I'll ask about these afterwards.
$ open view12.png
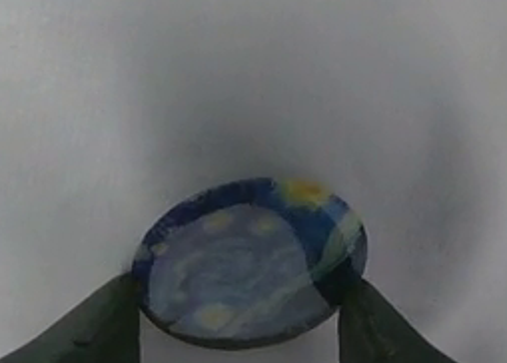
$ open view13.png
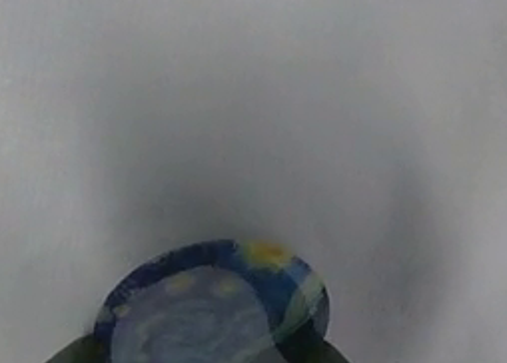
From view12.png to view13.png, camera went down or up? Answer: up
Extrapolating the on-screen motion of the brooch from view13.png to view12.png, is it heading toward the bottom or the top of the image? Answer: the top
